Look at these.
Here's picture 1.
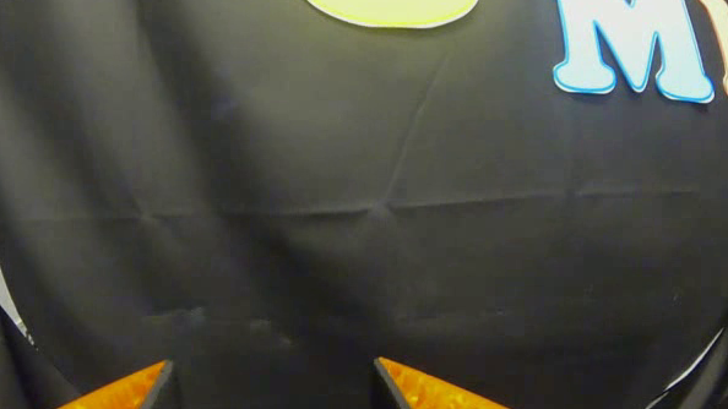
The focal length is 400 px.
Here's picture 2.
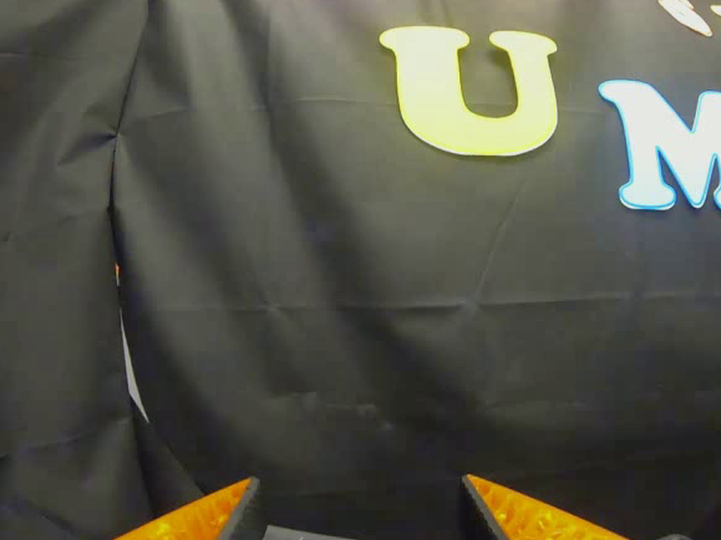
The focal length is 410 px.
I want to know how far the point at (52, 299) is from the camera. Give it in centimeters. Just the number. 48.0
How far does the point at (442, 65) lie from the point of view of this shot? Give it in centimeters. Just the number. 64.5
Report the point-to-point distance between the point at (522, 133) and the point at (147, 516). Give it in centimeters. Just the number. 102.0
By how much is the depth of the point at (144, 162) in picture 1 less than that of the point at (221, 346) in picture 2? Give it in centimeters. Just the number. 16.0
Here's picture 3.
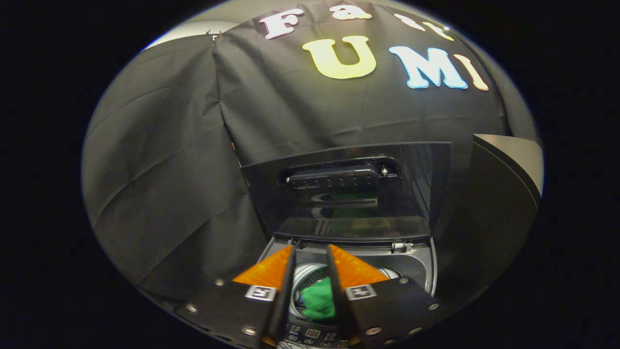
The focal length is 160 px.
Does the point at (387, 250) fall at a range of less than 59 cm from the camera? yes
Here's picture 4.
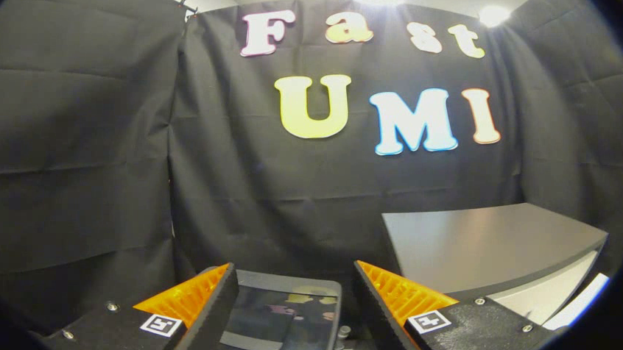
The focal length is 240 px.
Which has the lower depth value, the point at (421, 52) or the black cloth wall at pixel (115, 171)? black cloth wall at pixel (115, 171)
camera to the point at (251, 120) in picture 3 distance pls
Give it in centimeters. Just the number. 62.8
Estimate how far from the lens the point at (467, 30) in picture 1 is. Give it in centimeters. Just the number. 51.6
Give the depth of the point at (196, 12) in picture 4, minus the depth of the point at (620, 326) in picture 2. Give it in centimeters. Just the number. 39.6
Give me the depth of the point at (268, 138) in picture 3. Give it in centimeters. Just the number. 66.8
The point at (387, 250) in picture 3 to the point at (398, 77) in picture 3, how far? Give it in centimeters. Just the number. 76.4
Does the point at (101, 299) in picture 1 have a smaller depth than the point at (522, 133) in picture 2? yes
